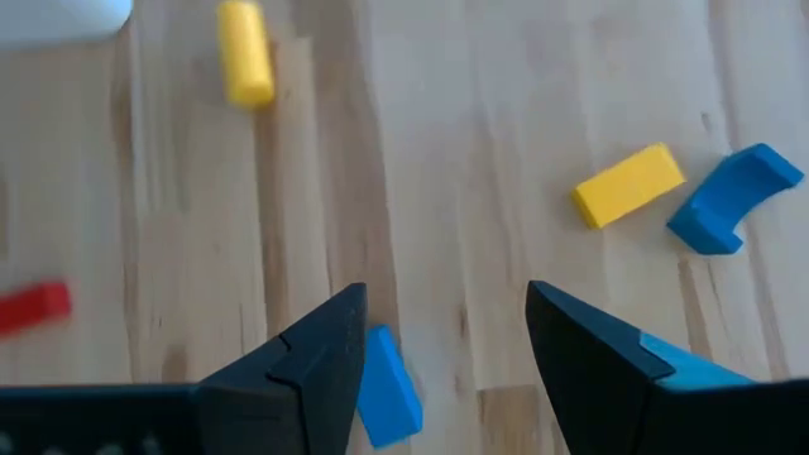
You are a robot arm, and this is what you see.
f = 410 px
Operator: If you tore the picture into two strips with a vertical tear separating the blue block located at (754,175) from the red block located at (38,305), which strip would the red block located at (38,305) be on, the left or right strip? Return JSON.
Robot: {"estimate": "left"}
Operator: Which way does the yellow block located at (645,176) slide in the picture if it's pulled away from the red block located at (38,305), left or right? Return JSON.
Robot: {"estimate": "right"}
